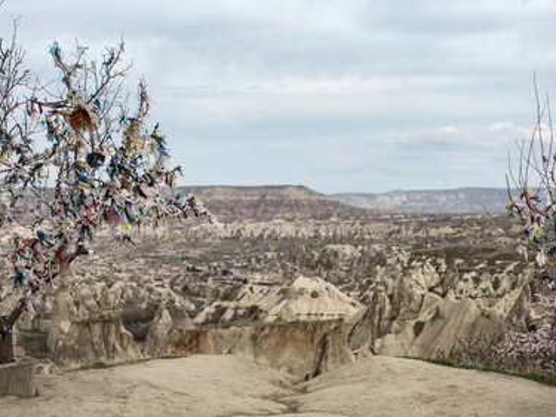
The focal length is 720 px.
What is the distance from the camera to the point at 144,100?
43.4 ft

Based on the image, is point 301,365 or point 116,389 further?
point 301,365

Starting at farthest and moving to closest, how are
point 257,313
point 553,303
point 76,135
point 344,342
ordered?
point 257,313 > point 344,342 > point 553,303 > point 76,135

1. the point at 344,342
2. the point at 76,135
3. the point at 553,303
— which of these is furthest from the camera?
the point at 344,342

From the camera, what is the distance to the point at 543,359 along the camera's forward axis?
17.1m

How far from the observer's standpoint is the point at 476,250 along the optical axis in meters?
76.2

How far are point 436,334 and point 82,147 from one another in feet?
72.1

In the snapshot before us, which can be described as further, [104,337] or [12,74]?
[104,337]

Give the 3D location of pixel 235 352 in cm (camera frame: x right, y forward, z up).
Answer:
(-171, 2907, -578)

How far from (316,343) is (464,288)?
1271 inches

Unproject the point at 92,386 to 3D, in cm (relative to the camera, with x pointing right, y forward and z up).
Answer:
(-336, 1332, -324)

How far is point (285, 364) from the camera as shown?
2646cm

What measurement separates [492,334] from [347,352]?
6.58 m

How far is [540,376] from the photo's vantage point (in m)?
15.1

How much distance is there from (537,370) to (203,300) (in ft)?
191

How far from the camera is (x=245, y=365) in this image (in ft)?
61.3

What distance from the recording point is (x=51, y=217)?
1235cm

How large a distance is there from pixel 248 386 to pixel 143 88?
697 centimetres

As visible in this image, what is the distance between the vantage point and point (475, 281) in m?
59.3

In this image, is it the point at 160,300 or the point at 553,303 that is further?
the point at 160,300

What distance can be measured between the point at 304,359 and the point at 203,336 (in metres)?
3.99

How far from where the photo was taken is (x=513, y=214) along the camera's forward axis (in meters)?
11.5

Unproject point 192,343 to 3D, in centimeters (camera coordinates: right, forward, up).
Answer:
(-288, 2441, -454)
